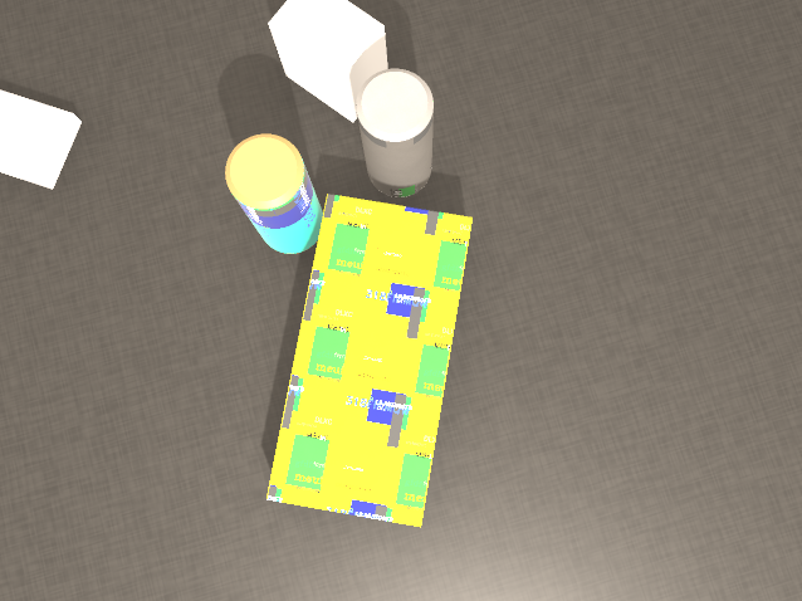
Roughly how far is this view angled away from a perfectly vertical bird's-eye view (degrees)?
11 deg.
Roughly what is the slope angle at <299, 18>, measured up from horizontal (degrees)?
0 deg.
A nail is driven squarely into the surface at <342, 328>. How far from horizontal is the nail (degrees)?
90 deg.
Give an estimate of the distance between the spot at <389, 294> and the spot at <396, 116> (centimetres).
13 centimetres.
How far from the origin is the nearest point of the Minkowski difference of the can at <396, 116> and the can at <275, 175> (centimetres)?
5 centimetres.
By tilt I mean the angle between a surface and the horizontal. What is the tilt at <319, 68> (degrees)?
90 deg.
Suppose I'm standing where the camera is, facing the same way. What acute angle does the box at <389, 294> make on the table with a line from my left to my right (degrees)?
80 deg.
